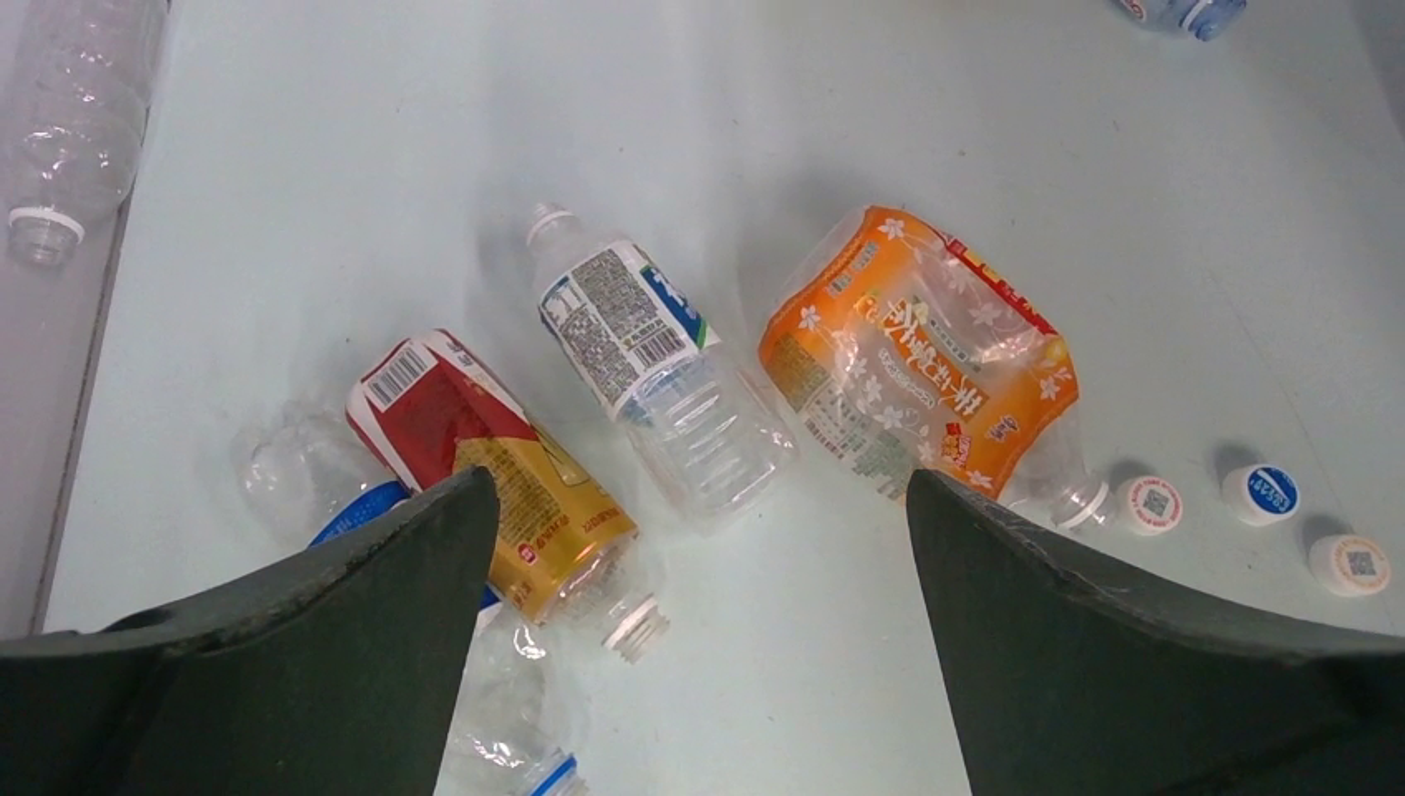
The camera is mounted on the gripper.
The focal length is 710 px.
Input: Assuming the axes x right, y up, z forward, what is the location of the crushed orange bottle in cm relative to the camera?
Output: 10.6, 1.2, 35.2
